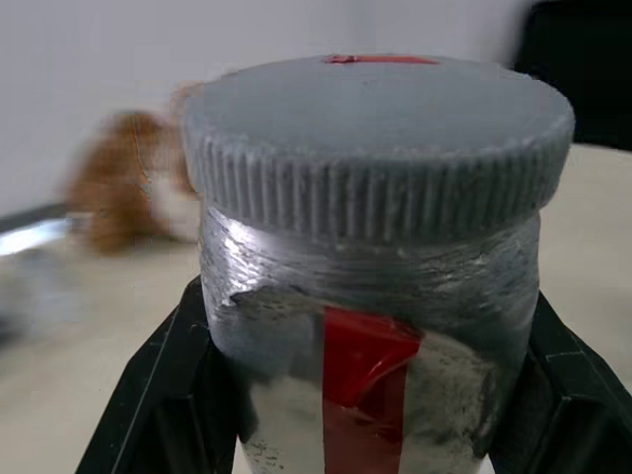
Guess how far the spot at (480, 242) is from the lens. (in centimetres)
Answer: Roughly 5.4 cm.
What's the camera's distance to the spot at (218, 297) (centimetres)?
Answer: Roughly 6.1 cm.
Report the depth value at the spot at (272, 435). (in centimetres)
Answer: Roughly 6.7 cm.
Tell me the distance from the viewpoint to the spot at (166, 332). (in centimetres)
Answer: Roughly 6.7 cm.
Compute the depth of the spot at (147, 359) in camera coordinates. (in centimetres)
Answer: Roughly 6.3 cm.
